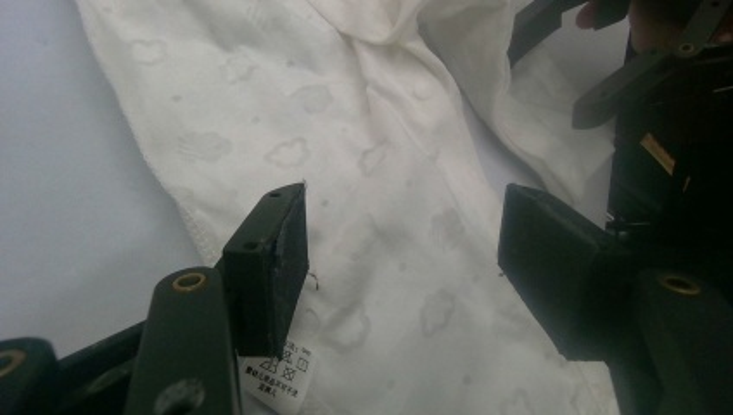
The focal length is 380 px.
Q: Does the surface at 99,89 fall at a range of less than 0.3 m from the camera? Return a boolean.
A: True
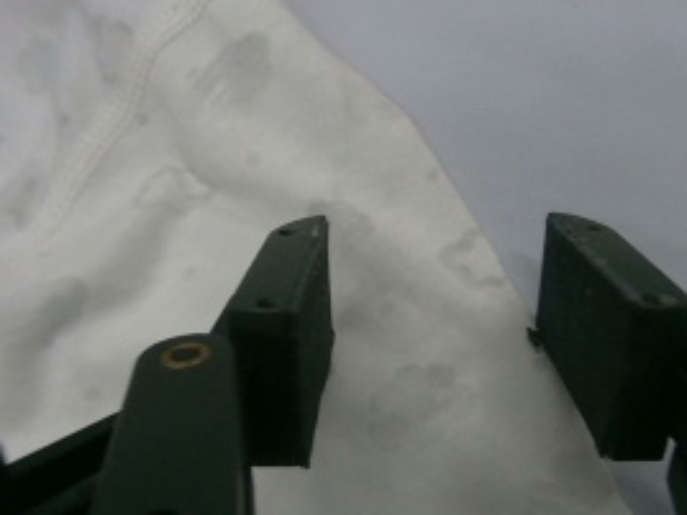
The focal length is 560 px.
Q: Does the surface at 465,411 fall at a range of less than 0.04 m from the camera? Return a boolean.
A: False
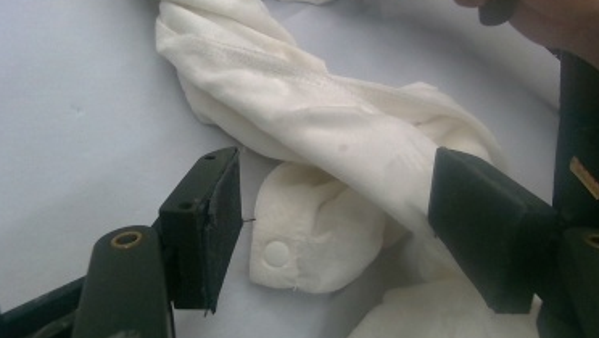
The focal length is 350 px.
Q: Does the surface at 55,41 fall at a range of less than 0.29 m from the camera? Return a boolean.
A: True
